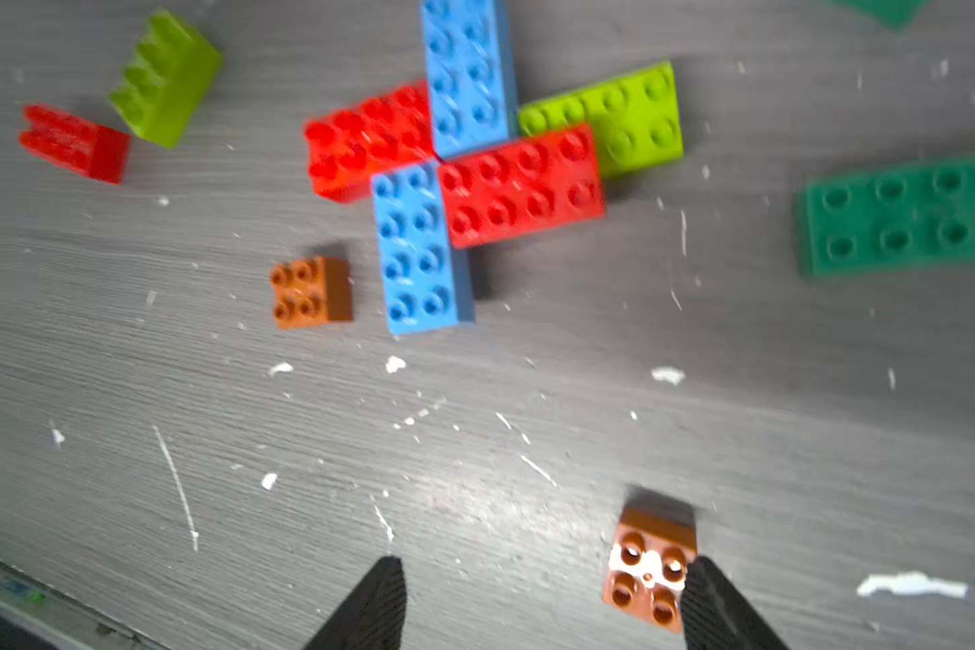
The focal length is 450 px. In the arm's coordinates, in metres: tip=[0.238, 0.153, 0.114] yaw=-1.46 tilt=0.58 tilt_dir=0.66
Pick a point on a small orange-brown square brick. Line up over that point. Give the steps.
Small orange-brown square brick: at (652, 553)
Spot straight below the gripper: (633, 451)
Error right in the picture ≈ 0.010 m
Error up in the picture ≈ -0.032 m
Picture right, in the arm's axes = (cos(yaw), sin(yaw)) = (cos(-1.46), sin(-1.46)) = (0.111, -0.994)
Picture up, in the arm's axes = (-sin(yaw), cos(yaw)) = (0.994, 0.111)
Move = error right × picture right + error up × picture up = 0.010 × (0.111, -0.994) + (-0.032) × (0.994, 0.111) = (-0.031, -0.013) m
Goal = tip + move = (0.238, 0.153) + (-0.031, -0.013) = (0.207, 0.140) m
Length of the move = √((-0.031)² + (-0.013)²) = 0.034 m
Lined up before moving (within 0.02 m)? 0.034 ≥ 0.02, so no
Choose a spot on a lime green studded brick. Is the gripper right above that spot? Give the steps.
Lime green studded brick: at (630, 105)
Spot straight below the gripper: (633, 451)
Error right in the picture ≈ 0.003 m
Error up in the picture ≈ 0.130 m
Picture right, in the arm's axes = (cos(yaw), sin(yaw)) = (cos(-1.46), sin(-1.46)) = (0.111, -0.994)
Picture up, in the arm's axes = (-sin(yaw), cos(yaw)) = (0.994, 0.111)
Move = error right × picture right + error up × picture up = 0.003 × (0.111, -0.994) + 0.130 × (0.994, 0.111) = (0.130, 0.011) m
Goal = tip + move = (0.238, 0.153) + (0.130, 0.011) = (0.368, 0.164) m
Length of the move = √(0.130² + 0.011²) = 0.130 m
Lined up (within 0.02 m)? 0.130 ≥ 0.02, so no
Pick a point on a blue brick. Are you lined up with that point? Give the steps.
Blue brick: at (424, 267)
Spot straight below the gripper: (633, 451)
Error right in the picture ≈ -0.079 m
Error up in the picture ≈ 0.072 m
Picture right, in the arm's axes = (cos(yaw), sin(yaw)) = (cos(-1.46), sin(-1.46)) = (0.111, -0.994)
Picture up, in the arm's axes = (-sin(yaw), cos(yaw)) = (0.994, 0.111)
Move = error right × picture right + error up × picture up = -0.079 × (0.111, -0.994) + 0.072 × (0.994, 0.111) = (0.063, 0.087) m
Goal = tip + move = (0.238, 0.153) + (0.063, 0.087) = (0.301, 0.240) m
Length of the move = √(0.063² + 0.087²) = 0.107 m
Lined up (within 0.02 m)? 0.107 ≥ 0.02, so no
